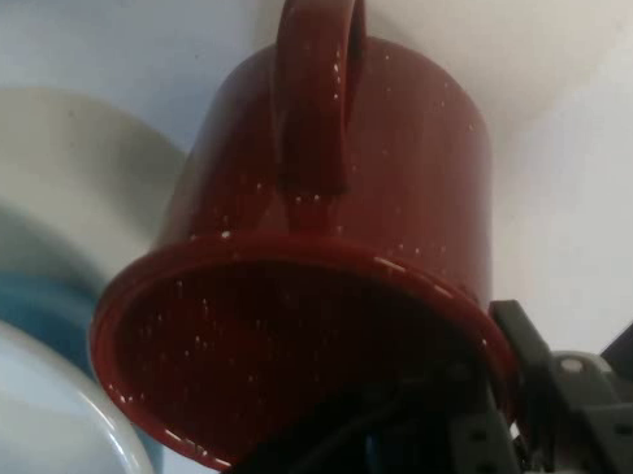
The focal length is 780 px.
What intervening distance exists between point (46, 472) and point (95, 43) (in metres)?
0.19

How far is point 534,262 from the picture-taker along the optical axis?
28.5 centimetres

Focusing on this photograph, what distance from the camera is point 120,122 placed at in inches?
11.16

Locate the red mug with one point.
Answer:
(354, 164)

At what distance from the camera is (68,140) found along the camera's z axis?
290 millimetres

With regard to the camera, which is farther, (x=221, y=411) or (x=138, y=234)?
(x=138, y=234)

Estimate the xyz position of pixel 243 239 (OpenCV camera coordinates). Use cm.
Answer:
(-1.3, 0.0, 13.7)

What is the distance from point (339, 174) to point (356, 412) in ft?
0.14

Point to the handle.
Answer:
(313,74)

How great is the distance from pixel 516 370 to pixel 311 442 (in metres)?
0.05

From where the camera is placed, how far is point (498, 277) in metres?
0.29

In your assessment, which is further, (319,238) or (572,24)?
(572,24)

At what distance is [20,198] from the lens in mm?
303

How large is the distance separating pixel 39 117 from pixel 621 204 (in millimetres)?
208

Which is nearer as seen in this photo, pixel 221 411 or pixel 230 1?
pixel 221 411

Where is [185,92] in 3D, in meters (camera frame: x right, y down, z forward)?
(-0.046, -0.050, 0.275)

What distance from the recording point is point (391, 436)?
13.4cm

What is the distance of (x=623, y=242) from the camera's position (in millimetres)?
277

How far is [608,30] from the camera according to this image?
246 millimetres
